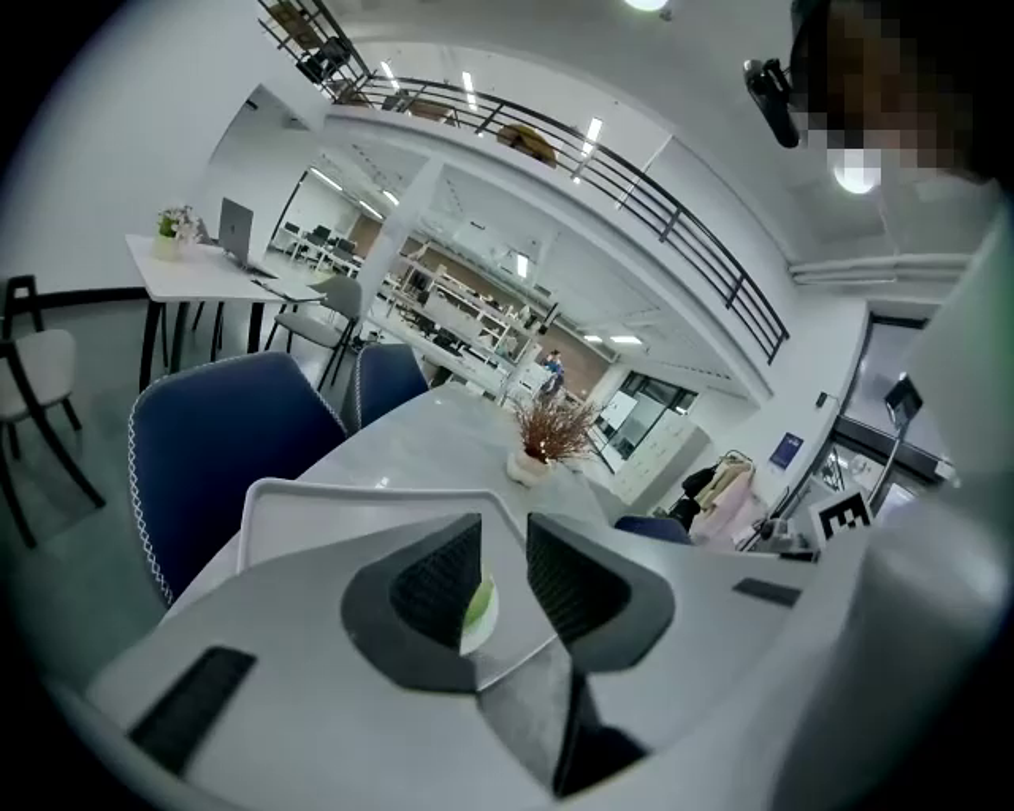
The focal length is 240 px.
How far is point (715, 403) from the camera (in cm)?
352.7
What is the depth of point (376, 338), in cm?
312.1
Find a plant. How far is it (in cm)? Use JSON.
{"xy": [555, 426], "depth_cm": 51.7}
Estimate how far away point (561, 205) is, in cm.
209.9
